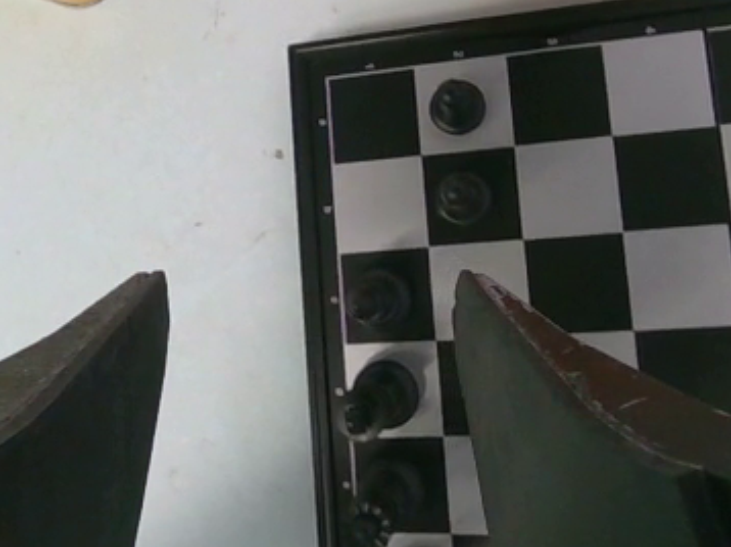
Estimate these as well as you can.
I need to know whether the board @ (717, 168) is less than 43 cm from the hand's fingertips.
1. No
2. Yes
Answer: 2
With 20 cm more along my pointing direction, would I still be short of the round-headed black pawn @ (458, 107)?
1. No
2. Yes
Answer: 1
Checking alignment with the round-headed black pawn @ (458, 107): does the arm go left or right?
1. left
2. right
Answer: 2
